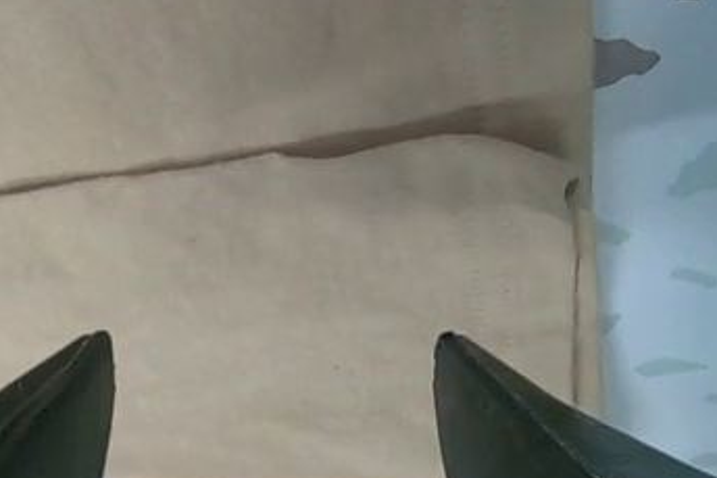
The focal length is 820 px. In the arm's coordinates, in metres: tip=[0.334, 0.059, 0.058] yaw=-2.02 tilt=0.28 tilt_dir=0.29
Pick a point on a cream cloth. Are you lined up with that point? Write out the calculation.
Cream cloth: at (274, 293)
Going straight down, the gripper lands at: (313, 204)
Error right in the image ≈ -0.009 m
Error up in the image ≈ -0.029 m
Image right, in the arm's axes = (cos(yaw), sin(yaw)) = (cos(-2.02), sin(-2.02)) = (-0.434, -0.901)
Image up, in the arm's axes = (-sin(yaw), cos(yaw)) = (0.901, -0.434)
Move = error right × image right + error up × image up = -0.009 × (-0.434, -0.901) + (-0.029) × (0.901, -0.434) = (-0.022, 0.021) m
Goal = tip + move = (0.334, 0.059) + (-0.022, 0.021) = (0.312, 0.080) m
Distance to move = √((-0.022)² + 0.021²) = 0.030 m
Lined up (within 0.02 m)? 0.030 ≥ 0.02, so no
